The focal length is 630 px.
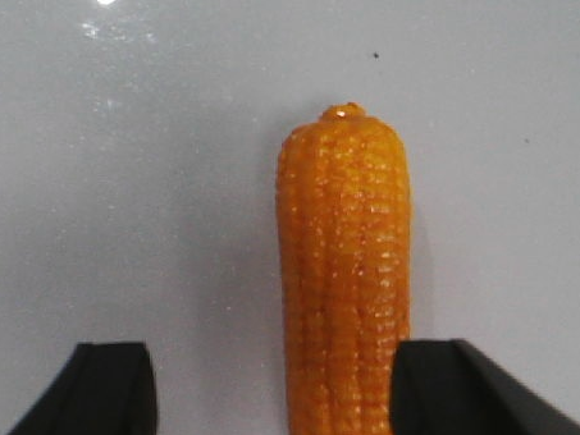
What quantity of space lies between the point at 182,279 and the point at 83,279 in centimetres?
3.7

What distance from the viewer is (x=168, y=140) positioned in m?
0.240

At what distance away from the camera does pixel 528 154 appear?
241mm

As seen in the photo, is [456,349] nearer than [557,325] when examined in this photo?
Yes

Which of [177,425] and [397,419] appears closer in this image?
[397,419]

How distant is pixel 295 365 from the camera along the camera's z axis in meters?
0.197

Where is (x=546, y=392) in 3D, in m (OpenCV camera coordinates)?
(0.090, 0.062, 0.229)

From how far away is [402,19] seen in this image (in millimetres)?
249

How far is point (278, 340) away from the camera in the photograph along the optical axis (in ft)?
0.752

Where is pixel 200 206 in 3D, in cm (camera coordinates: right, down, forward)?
(-3.4, -0.4, 23.7)

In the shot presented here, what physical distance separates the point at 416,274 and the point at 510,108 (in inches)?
2.86

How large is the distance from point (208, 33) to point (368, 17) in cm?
6.3

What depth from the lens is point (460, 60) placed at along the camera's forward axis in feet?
0.809

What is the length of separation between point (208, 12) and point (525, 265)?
0.506ft

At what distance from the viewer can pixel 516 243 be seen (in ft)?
0.775

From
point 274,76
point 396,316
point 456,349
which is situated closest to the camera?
point 456,349

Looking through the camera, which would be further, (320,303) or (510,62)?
(510,62)

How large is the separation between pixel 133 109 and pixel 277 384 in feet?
0.385

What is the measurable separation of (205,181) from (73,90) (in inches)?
2.49

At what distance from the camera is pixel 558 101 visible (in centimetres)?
24.5

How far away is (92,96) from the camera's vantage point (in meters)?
0.242

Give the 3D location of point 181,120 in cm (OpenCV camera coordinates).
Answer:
(-4.2, -3.7, 24.1)

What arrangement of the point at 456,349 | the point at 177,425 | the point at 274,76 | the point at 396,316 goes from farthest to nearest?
1. the point at 274,76
2. the point at 177,425
3. the point at 396,316
4. the point at 456,349
